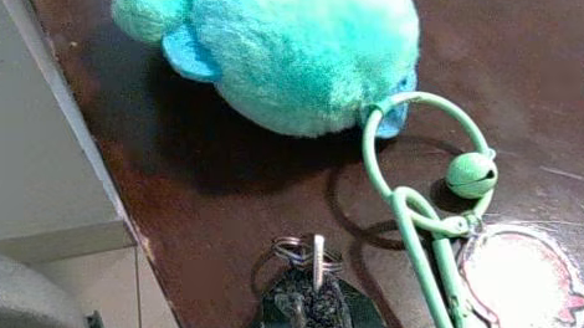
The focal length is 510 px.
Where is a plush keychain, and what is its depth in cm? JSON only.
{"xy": [275, 35], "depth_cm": 12.7}
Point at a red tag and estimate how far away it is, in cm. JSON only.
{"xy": [522, 286], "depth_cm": 13.9}
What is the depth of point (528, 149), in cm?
16.1
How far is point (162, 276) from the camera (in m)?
0.141
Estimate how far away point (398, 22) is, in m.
0.136
